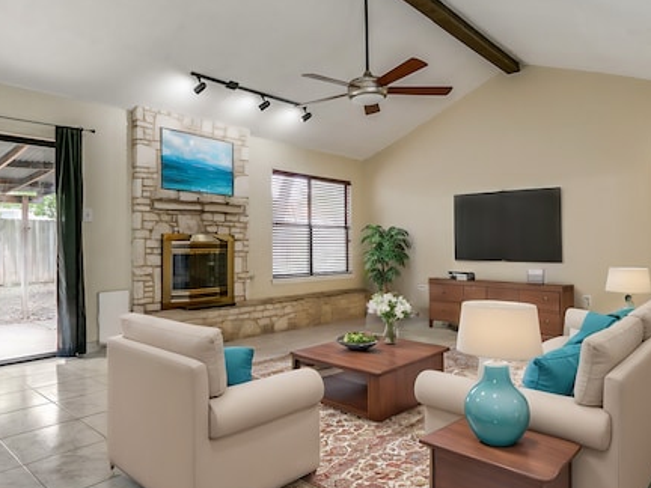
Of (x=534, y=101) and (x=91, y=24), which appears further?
(x=534, y=101)

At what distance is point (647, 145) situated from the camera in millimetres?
6158

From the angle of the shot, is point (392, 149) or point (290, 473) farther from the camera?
point (392, 149)

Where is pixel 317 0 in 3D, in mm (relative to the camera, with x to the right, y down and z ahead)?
(-103, -2442, 4765)

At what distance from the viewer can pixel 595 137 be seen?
21.4 feet

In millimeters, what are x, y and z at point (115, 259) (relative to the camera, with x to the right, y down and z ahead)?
(-2557, 193, 5409)

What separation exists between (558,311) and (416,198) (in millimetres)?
2828

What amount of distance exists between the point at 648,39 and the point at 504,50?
1.96 m

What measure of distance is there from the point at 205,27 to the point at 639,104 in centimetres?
524

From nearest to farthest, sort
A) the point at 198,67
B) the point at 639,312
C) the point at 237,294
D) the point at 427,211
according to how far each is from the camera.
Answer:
the point at 639,312 < the point at 198,67 < the point at 237,294 < the point at 427,211

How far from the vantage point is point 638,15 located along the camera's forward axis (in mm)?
4191

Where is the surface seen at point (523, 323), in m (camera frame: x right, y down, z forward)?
(0.86, 0.35, 2.15)

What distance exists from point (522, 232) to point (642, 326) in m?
4.52

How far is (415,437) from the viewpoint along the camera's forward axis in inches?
126

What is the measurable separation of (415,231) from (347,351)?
4.56m

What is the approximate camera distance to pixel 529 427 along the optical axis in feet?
7.00

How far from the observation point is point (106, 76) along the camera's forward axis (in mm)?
4856

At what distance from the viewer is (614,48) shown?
5.29m

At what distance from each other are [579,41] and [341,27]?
2.54m

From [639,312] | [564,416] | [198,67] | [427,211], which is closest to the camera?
[564,416]

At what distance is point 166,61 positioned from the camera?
192 inches

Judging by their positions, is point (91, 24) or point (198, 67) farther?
point (198, 67)

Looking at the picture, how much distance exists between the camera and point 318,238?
8.13 meters
